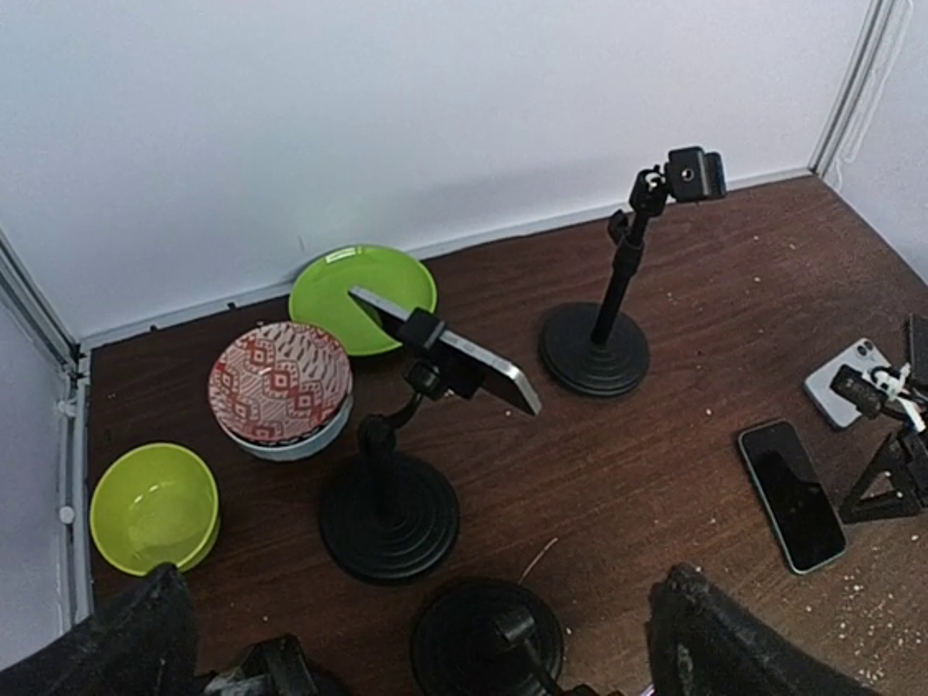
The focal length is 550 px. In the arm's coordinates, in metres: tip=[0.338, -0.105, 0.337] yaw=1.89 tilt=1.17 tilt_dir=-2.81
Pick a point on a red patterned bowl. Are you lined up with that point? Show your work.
Red patterned bowl: pixel (280, 384)
Spot straight below the gripper: below the picture
Gap right in the picture ≈ -0.137 m
Gap up in the picture ≈ 0.256 m
Picture right, in the arm's axes = (cos(yaw), sin(yaw)) = (cos(1.89), sin(1.89)) = (-0.314, 0.949)
Picture up, in the arm's axes = (-sin(yaw), cos(yaw)) = (-0.949, -0.314)
Move = gap right × picture right + gap up × picture up = -0.137 × (-0.314, 0.949) + 0.256 × (-0.949, -0.314) = (-0.200, -0.210) m
Goal = tip + move = (0.338, -0.105) + (-0.200, -0.210) = (0.138, -0.315) m
Length of the move = √((-0.200)² + (-0.210)²) = 0.290 m
Lined up (within 0.02 m)? 0.290 ≥ 0.02, so no
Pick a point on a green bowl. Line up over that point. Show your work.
Green bowl: pixel (158, 504)
Spot straight below the gripper: below the picture
Gap right in the picture ≈ -0.236 m
Gap up in the picture ≈ 0.141 m
Picture right, in the arm's axes = (cos(yaw), sin(yaw)) = (cos(1.89), sin(1.89)) = (-0.314, 0.949)
Picture up, in the arm's axes = (-sin(yaw), cos(yaw)) = (-0.949, -0.314)
Move = gap right × picture right + gap up × picture up = -0.236 × (-0.314, 0.949) + 0.141 × (-0.949, -0.314) = (-0.060, -0.268) m
Goal = tip + move = (0.338, -0.105) + (-0.060, -0.268) = (0.278, -0.373) m
Length of the move = √((-0.060)² + (-0.268)²) = 0.275 m
Lined up to begin with (within 0.02 m)? 0.275 ≥ 0.02, so no
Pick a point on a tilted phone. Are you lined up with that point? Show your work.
Tilted phone: pixel (452, 353)
Spot straight below the gripper: below the picture
Gap right in the picture ≈ 0.012 m
Gap up in the picture ≈ 0.187 m
Picture right, in the arm's axes = (cos(yaw), sin(yaw)) = (cos(1.89), sin(1.89)) = (-0.314, 0.949)
Picture up, in the arm's axes = (-sin(yaw), cos(yaw)) = (-0.949, -0.314)
Move = gap right × picture right + gap up × picture up = 0.012 × (-0.314, 0.949) + 0.187 × (-0.949, -0.314) = (-0.181, -0.047) m
Goal = tip + move = (0.338, -0.105) + (-0.181, -0.047) = (0.157, -0.152) m
Length of the move = √((-0.181)² + (-0.047)²) = 0.187 m
Lined up (within 0.02 m)? 0.187 ≥ 0.02, so no
